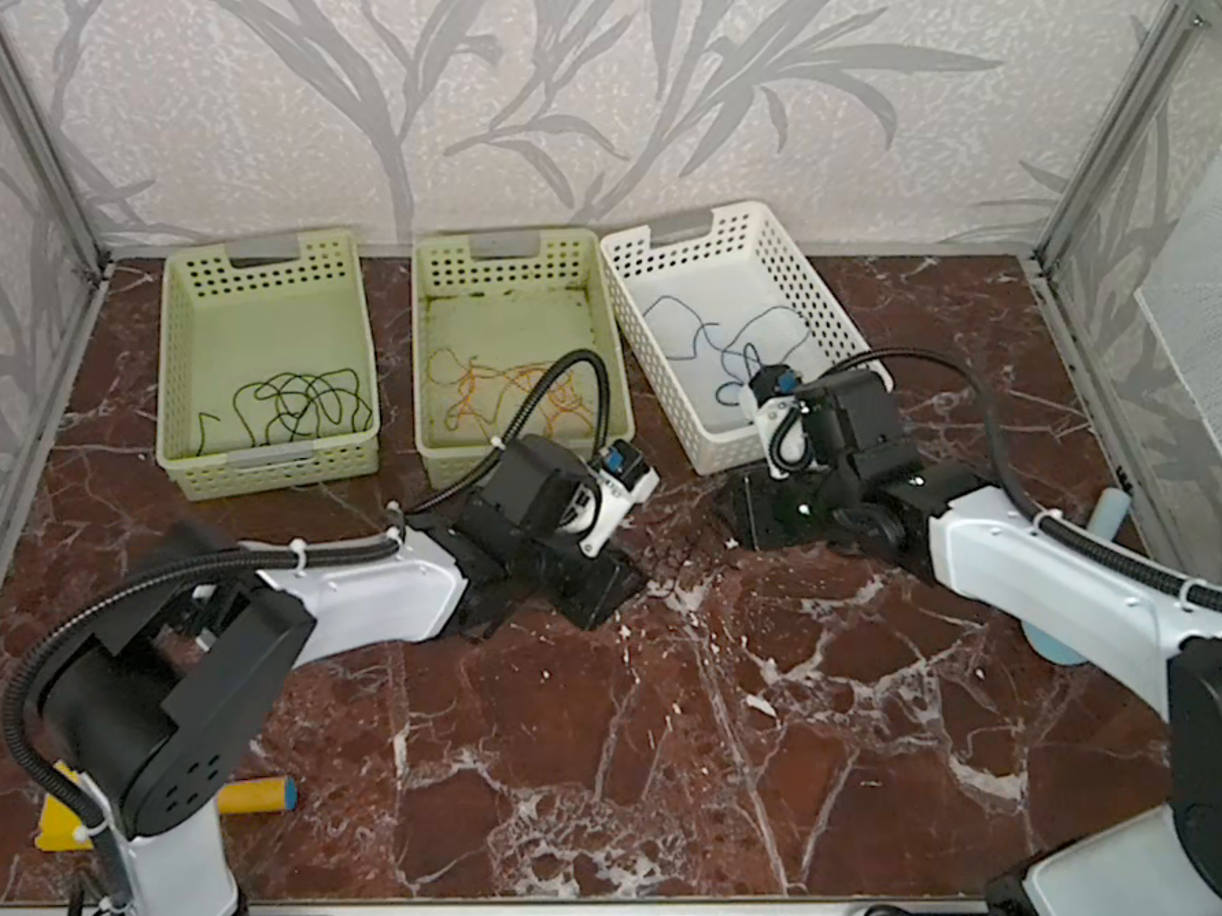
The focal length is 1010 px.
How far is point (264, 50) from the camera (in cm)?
106.3
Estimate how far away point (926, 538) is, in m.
0.640
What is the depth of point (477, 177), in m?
1.200
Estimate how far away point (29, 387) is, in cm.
114.9
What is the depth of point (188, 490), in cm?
99.8
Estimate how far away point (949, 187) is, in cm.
122.1
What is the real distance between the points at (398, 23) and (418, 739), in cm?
69.4
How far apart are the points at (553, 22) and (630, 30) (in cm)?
8.2
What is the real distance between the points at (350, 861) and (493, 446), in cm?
36.3
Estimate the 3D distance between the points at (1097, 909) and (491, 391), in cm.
69.2
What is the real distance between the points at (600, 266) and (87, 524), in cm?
59.1
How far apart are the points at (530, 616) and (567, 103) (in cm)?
55.4
